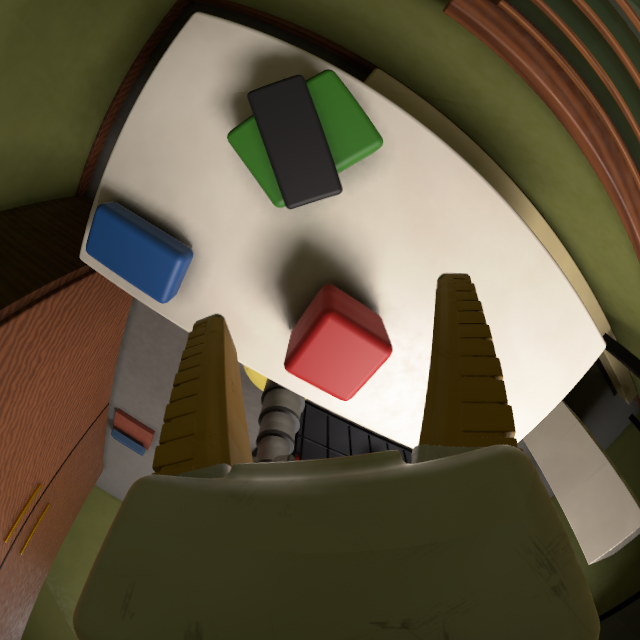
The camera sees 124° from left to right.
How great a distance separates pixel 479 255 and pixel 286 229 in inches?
13.99

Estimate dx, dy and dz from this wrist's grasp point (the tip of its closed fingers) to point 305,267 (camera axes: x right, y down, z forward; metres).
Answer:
(-0.032, -0.089, 0.342)

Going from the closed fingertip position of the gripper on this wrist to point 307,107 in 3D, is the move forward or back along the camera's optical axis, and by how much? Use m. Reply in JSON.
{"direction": "forward", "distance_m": 0.142}

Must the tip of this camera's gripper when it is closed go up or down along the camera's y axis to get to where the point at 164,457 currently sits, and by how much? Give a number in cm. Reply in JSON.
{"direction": "down", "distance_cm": 4.1}

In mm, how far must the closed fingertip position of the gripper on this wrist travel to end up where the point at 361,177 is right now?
363

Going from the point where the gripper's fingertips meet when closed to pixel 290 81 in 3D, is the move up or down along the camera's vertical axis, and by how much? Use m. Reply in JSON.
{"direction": "up", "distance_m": 0.304}

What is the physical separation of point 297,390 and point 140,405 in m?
1.802

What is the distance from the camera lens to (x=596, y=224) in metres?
0.766

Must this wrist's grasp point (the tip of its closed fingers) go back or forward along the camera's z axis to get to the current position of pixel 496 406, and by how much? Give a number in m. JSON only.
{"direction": "back", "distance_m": 0.106}

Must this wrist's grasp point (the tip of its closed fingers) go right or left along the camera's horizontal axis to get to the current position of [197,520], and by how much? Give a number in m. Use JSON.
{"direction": "left", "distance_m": 0.028}

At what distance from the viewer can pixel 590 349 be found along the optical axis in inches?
22.52

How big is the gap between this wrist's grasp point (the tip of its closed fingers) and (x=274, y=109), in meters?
0.311

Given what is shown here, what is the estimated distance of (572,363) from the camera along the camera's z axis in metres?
0.591

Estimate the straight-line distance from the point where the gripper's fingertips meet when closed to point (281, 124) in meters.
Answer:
0.296

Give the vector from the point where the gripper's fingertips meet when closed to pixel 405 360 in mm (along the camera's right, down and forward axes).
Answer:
(169, 86, 419)

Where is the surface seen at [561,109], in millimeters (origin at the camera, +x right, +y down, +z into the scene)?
(504, -440, 357)

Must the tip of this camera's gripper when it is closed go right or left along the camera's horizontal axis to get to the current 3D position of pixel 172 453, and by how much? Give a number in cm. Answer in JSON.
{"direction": "left", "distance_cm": 4.8}

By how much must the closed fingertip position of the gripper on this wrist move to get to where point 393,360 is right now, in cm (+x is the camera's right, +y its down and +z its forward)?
(14.3, 8.5, 41.9)

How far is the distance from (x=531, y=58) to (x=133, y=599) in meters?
0.775

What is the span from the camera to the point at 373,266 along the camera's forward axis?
50.7cm
